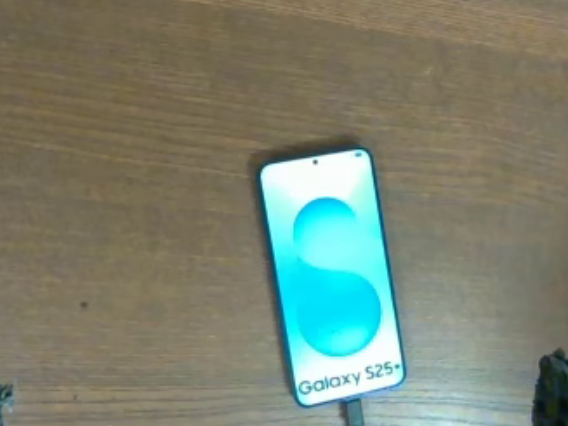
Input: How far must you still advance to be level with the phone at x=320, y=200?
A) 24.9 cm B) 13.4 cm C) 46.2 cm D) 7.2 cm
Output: A) 24.9 cm
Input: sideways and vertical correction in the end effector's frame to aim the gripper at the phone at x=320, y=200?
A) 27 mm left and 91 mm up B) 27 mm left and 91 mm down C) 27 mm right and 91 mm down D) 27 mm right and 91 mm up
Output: C) 27 mm right and 91 mm down
